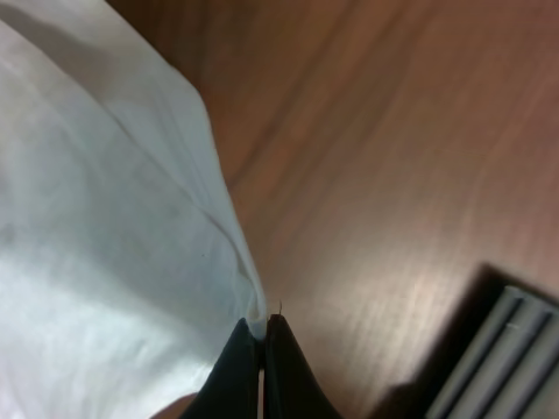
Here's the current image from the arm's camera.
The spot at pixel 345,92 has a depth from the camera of 233 mm.
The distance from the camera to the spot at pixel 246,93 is 233 mm.
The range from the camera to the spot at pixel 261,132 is 236 mm.
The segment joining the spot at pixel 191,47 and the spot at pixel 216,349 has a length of 181 mm.
